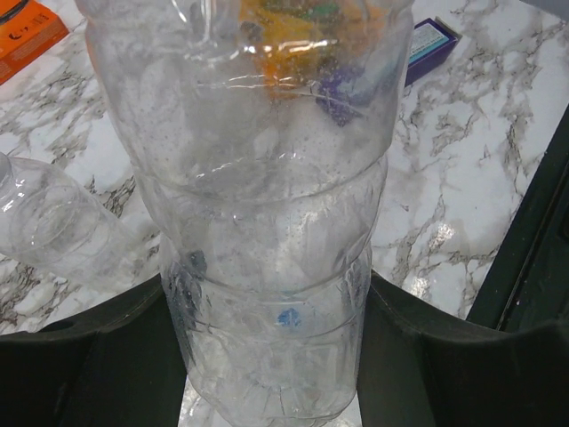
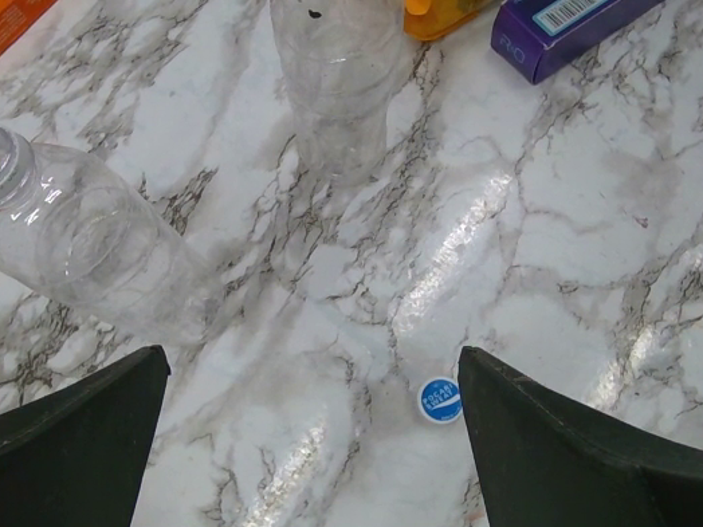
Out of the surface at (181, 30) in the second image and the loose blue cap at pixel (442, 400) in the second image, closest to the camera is the loose blue cap at pixel (442, 400) in the second image.
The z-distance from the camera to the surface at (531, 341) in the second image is 0.337 metres.
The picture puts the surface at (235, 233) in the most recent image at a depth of 0.377 metres.
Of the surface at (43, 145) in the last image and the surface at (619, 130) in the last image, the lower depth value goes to the surface at (43, 145) in the last image.
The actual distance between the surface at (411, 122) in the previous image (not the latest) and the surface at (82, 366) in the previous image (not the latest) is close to 0.447 metres.
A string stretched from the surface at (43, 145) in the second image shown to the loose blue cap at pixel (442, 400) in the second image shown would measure 0.245 metres.
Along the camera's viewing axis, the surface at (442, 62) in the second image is 0.410 metres out.
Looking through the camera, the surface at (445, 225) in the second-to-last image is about 0.388 metres away.
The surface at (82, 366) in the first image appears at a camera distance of 0.062 metres.
